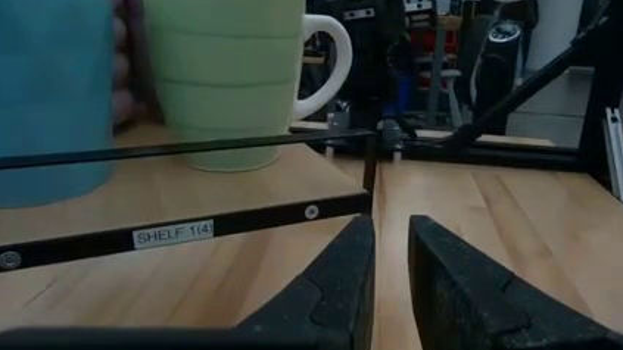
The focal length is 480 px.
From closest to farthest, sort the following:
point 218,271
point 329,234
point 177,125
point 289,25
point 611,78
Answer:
point 289,25, point 177,125, point 218,271, point 329,234, point 611,78

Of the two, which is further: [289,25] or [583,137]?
[583,137]

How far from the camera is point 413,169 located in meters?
0.708

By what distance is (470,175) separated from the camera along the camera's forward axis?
697 mm

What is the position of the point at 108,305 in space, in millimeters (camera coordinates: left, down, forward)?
(156, 101, 388)

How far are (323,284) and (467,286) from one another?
22 mm

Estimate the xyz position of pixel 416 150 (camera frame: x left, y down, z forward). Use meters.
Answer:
(-0.169, -0.039, 0.752)

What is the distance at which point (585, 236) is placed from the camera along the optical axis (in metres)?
0.524

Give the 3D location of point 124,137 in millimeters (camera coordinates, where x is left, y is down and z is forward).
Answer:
(119, -24, 316)

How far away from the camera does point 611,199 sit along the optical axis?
63.0cm

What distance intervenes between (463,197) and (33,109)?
0.518m

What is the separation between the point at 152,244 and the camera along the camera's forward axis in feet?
0.720

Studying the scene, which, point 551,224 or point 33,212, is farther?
point 551,224

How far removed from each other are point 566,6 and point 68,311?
16.085 feet

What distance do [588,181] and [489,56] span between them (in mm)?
1243

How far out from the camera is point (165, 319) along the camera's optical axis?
37.4 cm

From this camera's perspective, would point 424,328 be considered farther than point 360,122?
No

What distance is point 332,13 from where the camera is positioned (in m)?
0.550

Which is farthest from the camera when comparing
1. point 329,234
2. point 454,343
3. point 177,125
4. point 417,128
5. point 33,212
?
point 417,128

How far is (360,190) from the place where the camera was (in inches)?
10.15

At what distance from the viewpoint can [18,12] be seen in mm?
198

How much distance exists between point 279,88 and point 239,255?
246 millimetres

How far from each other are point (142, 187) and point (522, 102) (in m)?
0.621
